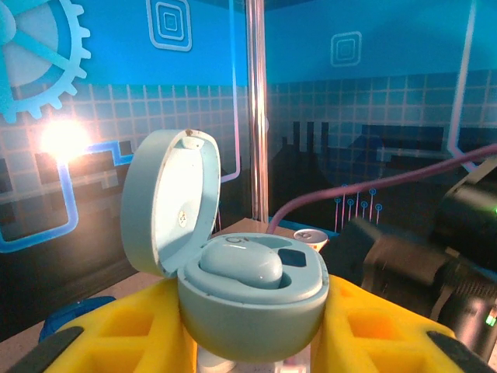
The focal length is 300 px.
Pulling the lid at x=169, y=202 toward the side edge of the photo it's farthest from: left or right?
right
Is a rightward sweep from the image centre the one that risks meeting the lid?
no
